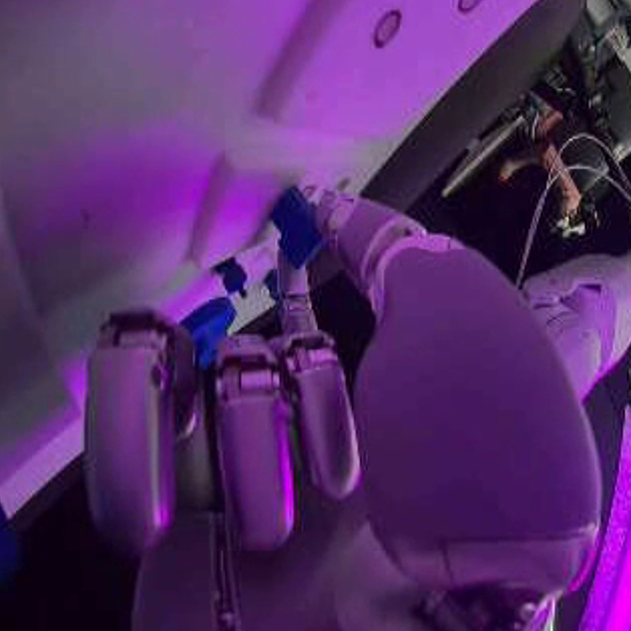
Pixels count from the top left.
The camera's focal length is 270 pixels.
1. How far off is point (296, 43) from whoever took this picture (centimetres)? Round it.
7 centimetres.
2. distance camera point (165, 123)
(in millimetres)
62 millimetres.
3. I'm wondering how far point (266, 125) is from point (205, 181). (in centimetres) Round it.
3 centimetres.
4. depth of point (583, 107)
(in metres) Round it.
0.29 metres.
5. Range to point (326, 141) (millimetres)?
120 millimetres.
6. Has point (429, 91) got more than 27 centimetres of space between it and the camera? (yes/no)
No.
